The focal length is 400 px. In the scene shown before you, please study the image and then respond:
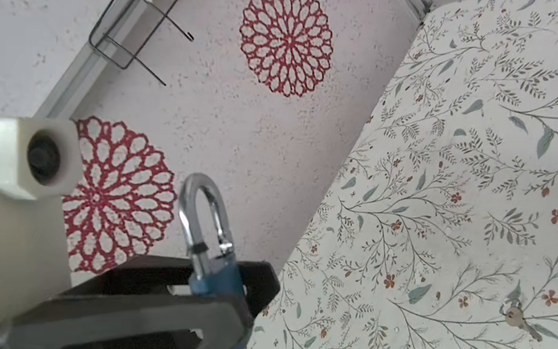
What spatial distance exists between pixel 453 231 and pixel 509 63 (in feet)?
0.78

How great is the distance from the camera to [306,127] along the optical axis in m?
0.75

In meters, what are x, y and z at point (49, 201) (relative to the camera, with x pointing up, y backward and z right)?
(-0.013, -0.211, -0.101)

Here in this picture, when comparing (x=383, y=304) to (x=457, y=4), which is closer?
(x=383, y=304)

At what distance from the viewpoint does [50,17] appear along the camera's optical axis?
23.29 inches

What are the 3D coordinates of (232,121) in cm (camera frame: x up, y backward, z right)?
(7.9, -70.1, -6.7)

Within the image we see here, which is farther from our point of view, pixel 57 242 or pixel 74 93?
pixel 74 93

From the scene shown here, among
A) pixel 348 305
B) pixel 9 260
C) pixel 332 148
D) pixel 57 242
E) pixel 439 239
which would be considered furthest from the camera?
pixel 332 148

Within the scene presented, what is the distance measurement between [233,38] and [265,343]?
0.45 metres

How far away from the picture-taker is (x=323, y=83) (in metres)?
0.76

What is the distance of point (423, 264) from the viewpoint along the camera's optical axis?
445 millimetres

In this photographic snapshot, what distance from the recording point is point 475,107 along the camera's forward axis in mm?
510

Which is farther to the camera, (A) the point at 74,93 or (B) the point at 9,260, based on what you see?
(A) the point at 74,93

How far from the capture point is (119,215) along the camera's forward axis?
65.4 cm

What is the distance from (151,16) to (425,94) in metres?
0.40

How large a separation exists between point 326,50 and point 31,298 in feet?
2.11

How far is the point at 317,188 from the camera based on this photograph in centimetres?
77.6

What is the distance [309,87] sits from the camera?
0.75 metres

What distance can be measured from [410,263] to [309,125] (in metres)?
0.36

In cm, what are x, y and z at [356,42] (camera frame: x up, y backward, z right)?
(23.2, -77.2, 15.3)

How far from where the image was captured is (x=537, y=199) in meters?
0.37

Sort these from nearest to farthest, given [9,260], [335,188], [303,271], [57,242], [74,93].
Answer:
[9,260], [57,242], [74,93], [303,271], [335,188]

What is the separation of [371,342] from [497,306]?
158 mm
